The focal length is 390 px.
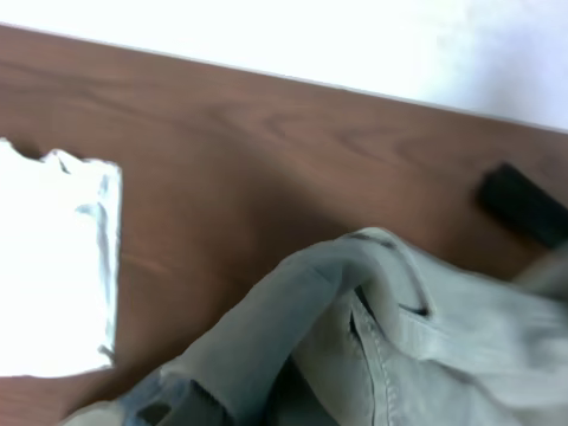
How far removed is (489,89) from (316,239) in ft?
1.25

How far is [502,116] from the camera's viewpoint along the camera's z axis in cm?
67.5

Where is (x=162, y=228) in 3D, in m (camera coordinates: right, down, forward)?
(-0.148, 0.020, 0.458)

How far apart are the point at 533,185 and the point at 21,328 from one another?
0.69m

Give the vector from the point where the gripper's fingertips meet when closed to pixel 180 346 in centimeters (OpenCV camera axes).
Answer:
(-10.2, 10.9, 30.8)

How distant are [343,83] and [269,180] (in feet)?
0.74

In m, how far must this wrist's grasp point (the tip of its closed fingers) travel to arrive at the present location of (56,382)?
0.37

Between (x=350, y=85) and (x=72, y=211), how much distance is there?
17.99 inches

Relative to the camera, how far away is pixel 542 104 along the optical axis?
64.8 cm

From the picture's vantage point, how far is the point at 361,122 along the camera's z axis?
2.007ft

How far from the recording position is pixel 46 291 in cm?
35.5

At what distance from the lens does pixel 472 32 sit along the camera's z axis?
0.54m

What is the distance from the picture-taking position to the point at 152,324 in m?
0.41

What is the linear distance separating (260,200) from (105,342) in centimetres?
24.9

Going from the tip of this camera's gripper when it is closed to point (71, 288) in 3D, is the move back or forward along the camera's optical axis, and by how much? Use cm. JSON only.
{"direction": "forward", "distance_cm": 27.5}

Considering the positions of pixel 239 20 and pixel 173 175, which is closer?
pixel 173 175

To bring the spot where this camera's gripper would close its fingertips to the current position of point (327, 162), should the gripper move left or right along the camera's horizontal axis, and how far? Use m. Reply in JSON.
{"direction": "right", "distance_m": 0.070}

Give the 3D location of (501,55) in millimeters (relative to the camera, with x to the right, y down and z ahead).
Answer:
(307, -225, 571)

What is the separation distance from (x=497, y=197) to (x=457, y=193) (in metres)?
0.06

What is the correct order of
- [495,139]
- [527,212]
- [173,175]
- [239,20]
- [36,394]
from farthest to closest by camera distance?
[495,139], [527,212], [239,20], [173,175], [36,394]

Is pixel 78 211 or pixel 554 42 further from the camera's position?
pixel 554 42

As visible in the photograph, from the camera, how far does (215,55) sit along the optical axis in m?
0.59

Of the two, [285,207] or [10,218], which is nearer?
[10,218]

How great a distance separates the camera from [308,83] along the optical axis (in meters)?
0.63

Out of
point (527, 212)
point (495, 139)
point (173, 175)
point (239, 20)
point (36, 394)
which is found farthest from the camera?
point (495, 139)

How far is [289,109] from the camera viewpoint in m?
0.59

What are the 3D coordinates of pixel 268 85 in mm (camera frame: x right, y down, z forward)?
(-26, -200, 606)
